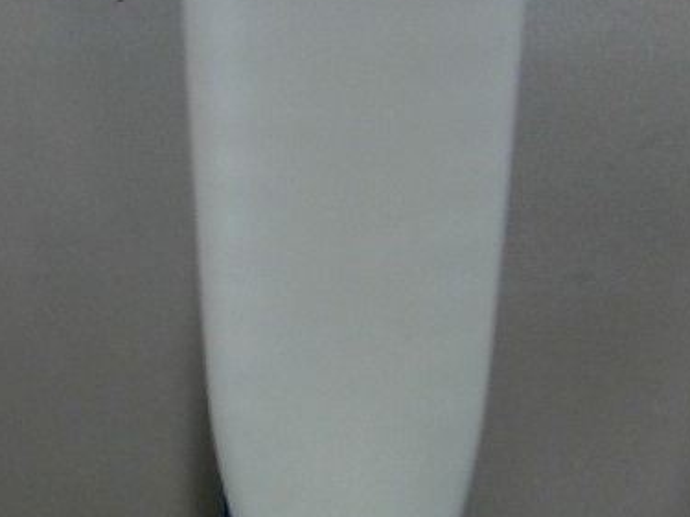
the depth at point <45, 194>? Measure in inches. 11.6 inches
Figure out whether point <225, 52> or point <115, 100> is nearer the camera. point <225, 52>
Say how far point <273, 449> is from point <177, 510>. Measure in inches. 7.5 inches
What's the length of the vector from point <569, 275> to point <115, 100>? Measure in inches. 6.6 inches
How far is point <177, 510> from where the picture was taken? Measure in inches. 11.6 inches
Tell me the distance between the camera and point <569, 275>. Measure in inches. 11.5 inches
Point <516, 420> closer than point <273, 449>? Reply YES or NO. NO
Please estimate how far point <516, 420> lies from point <45, 194>. Measure in inches. 7.1 inches
